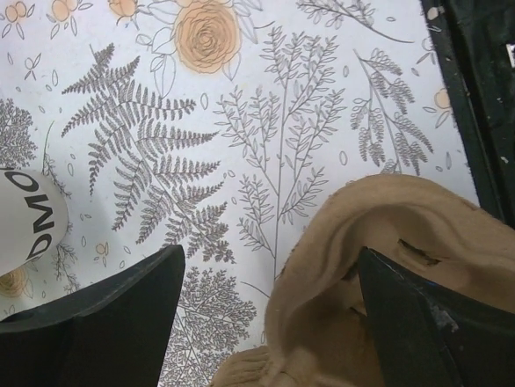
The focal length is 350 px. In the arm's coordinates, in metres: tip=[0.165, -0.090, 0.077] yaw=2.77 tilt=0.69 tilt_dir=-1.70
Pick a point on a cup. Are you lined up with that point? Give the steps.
Cup: at (33, 211)
Going straight down, the gripper lands at: (293, 222)
Error right in the picture ≈ -0.158 m
Error up in the picture ≈ 0.006 m
Picture right, in the arm's axes = (cos(yaw), sin(yaw)) = (cos(2.77), sin(2.77)) = (-0.932, 0.363)
Picture up, in the arm's axes = (-sin(yaw), cos(yaw)) = (-0.363, -0.932)
Move = error right * picture right + error up * picture up = -0.158 * (-0.932, 0.363) + 0.006 * (-0.363, -0.932) = (0.145, -0.063) m
Goal = tip + move = (0.165, -0.090) + (0.145, -0.063) = (0.310, -0.153) m
Length of the move = sqrt(0.145^2 + (-0.063)^2) = 0.158 m
Lined up (within 0.02 m)? 0.158 >= 0.02, so no
